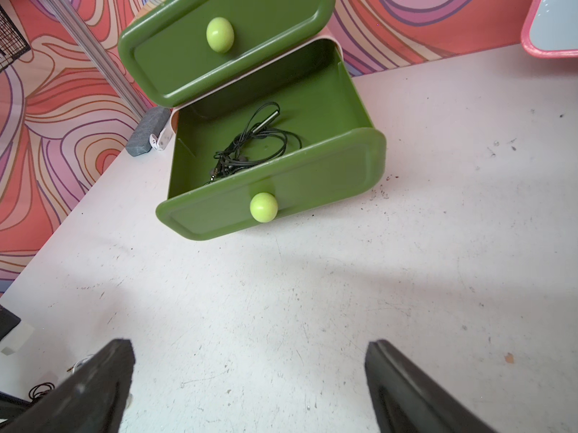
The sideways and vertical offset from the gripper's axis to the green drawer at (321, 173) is 2 inches to the right and 1 inch up.
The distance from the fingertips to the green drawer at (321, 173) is 6 inches.
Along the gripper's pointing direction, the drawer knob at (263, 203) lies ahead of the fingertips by 5 inches.
